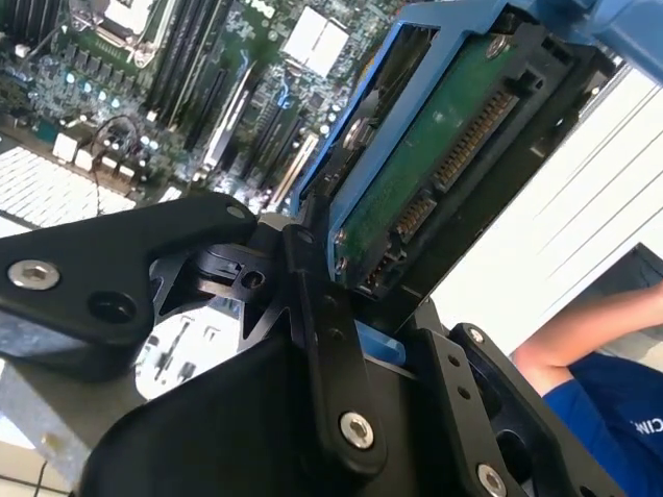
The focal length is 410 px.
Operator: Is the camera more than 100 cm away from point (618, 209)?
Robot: No.
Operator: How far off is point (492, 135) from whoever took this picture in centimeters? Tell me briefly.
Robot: The depth is 9.3 cm.
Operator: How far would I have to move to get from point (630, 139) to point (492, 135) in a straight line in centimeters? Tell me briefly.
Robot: Looks like 46.3 cm.
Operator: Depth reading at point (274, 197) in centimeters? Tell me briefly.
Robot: Roughly 44.1 cm.
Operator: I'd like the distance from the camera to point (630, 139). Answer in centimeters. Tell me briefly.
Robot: The camera is 44.3 cm from point (630, 139).
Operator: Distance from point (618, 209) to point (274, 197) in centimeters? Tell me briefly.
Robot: I get 40.9 cm.
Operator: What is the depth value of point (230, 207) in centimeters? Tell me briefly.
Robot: It's roughly 11.4 cm from the lens.
